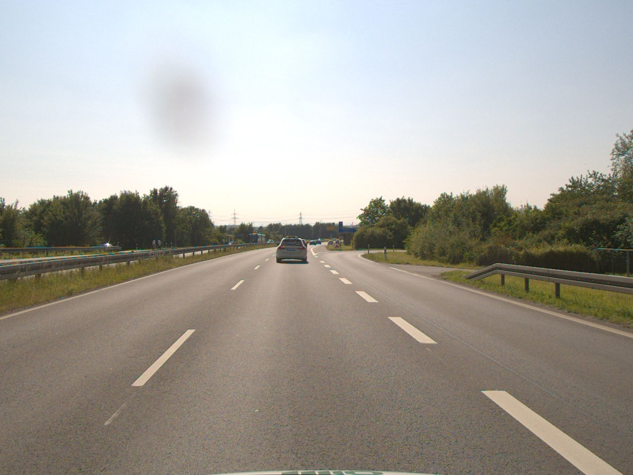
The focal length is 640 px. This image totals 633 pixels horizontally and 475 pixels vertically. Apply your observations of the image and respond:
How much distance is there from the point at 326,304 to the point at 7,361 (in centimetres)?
811

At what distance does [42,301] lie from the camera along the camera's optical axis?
14986 mm

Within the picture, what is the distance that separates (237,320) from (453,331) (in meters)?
3.85

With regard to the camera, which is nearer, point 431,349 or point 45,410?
point 45,410

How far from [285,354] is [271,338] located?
4.08 ft

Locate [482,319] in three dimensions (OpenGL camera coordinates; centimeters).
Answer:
(321, -151, -1247)

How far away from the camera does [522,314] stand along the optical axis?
13395 mm

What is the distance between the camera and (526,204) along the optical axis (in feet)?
189

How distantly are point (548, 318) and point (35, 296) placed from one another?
11.5m

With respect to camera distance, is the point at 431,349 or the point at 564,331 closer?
the point at 431,349

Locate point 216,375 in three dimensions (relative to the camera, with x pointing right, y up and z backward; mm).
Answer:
(-1123, -1474, -7141)

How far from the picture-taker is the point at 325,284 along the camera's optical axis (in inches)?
813

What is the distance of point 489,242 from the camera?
47705 millimetres

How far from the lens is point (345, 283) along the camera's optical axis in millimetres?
21704

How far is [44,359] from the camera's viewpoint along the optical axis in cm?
777

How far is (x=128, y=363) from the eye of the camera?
7.60 meters

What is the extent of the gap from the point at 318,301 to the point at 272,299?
1.13 m

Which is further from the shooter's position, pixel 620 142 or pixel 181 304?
pixel 620 142

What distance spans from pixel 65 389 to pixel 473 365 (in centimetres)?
469

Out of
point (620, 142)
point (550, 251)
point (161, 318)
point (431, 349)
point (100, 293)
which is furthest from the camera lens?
point (550, 251)

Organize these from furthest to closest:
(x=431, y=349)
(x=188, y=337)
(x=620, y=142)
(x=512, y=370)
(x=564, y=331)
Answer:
(x=620, y=142) → (x=564, y=331) → (x=188, y=337) → (x=431, y=349) → (x=512, y=370)

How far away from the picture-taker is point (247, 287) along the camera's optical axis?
62.8 ft

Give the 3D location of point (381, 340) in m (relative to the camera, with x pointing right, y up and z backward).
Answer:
(0.99, -1.49, -9.76)
